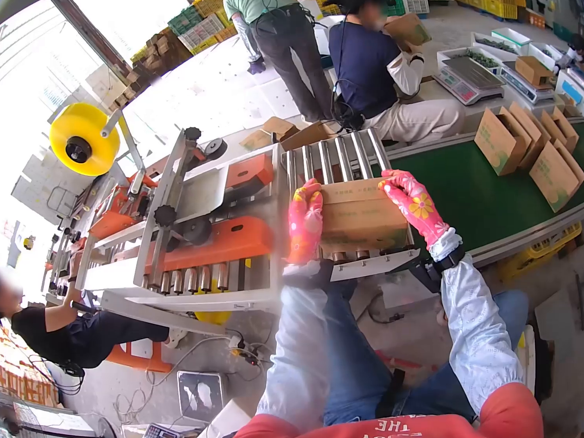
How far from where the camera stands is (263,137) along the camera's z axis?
126.9 centimetres

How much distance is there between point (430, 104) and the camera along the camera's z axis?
2.693 feet

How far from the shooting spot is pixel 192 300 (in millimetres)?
617

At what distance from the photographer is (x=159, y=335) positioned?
1035 millimetres

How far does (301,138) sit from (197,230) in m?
0.78

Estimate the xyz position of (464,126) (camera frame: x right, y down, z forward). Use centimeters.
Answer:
(72.5, -39.8, 76.3)

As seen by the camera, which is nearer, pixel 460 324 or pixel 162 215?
pixel 460 324

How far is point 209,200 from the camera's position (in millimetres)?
573

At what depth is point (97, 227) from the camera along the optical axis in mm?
616

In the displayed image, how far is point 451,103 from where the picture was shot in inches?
30.33

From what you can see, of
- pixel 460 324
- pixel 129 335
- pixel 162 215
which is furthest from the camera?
pixel 129 335

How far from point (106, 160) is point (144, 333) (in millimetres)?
909

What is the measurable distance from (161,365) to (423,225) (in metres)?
1.47

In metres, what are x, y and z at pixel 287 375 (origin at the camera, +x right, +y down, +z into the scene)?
(-0.007, 0.246, 0.321)

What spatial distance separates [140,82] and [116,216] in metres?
2.83

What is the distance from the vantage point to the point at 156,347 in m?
1.06

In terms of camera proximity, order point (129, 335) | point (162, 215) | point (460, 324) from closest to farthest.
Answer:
point (460, 324) < point (162, 215) < point (129, 335)

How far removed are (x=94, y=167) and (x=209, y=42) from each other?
112.06 inches

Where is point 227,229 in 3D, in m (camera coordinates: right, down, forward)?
(-0.164, 0.027, 0.591)

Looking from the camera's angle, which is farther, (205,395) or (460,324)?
(205,395)

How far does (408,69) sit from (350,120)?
1.254 ft

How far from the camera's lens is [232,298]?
1.897 ft
